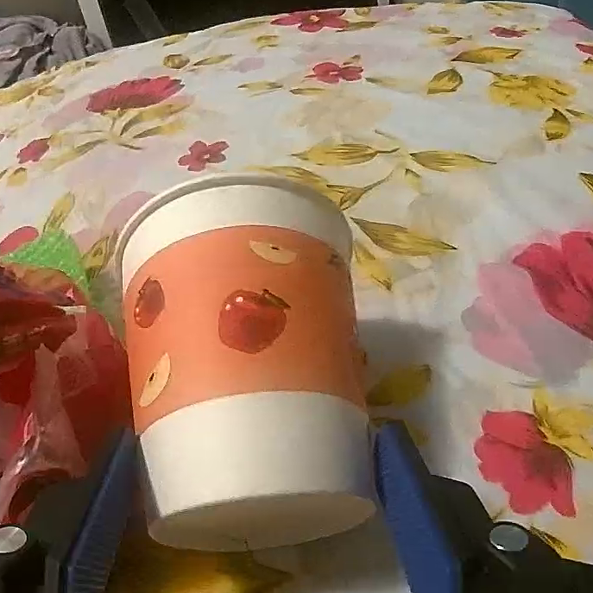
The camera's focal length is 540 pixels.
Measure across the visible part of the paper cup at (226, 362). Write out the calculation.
True size: about 5.5 cm
Edges: (129, 371), (360, 351)
Size in the image = sqrt((360 - 129)^2 + (371 - 351)^2) = 232 px
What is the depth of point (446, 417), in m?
0.154
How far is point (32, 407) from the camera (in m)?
0.116
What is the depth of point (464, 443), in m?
0.146
